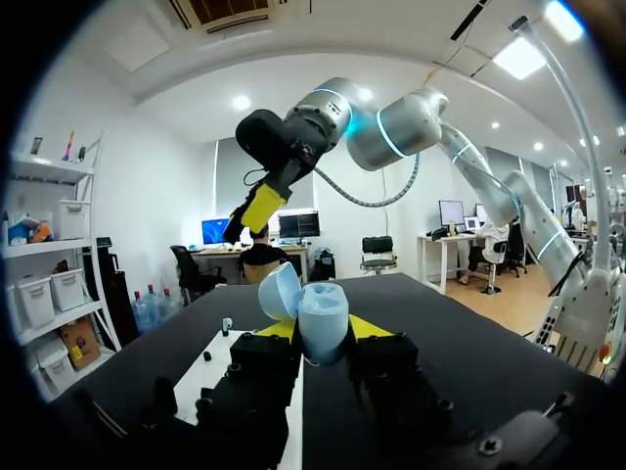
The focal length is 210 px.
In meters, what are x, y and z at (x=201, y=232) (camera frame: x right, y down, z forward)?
(-1.889, -0.101, 2.833)

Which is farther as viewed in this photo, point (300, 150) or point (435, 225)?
point (435, 225)

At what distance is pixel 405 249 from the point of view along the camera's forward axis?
266.8cm

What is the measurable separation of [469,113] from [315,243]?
2916mm

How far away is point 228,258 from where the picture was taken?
2592 millimetres

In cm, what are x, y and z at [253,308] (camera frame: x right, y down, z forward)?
(-16.6, 16.8, 45.7)

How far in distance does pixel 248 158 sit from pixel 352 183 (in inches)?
63.23

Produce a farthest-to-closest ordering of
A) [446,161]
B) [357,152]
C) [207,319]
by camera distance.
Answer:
[446,161] > [207,319] > [357,152]

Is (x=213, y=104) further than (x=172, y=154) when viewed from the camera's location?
No

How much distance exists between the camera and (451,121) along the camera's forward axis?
7.385 feet

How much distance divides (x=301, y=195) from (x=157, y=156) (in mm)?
2070

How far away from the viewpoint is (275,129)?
217mm

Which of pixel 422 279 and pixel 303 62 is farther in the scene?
pixel 422 279

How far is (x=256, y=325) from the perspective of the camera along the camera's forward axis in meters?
0.36

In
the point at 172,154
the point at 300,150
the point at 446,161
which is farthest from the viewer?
the point at 446,161

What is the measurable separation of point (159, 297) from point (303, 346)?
6.903 ft

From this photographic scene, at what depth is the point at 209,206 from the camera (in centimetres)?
283.4

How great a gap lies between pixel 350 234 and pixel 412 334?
2.52 meters

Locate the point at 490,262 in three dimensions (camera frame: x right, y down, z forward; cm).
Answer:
(199.2, 28.4, 183.8)

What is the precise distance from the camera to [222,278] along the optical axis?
6.983 ft

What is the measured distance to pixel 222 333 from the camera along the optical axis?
11.99 inches

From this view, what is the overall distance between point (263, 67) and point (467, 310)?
221.3 cm

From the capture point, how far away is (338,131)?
290 millimetres
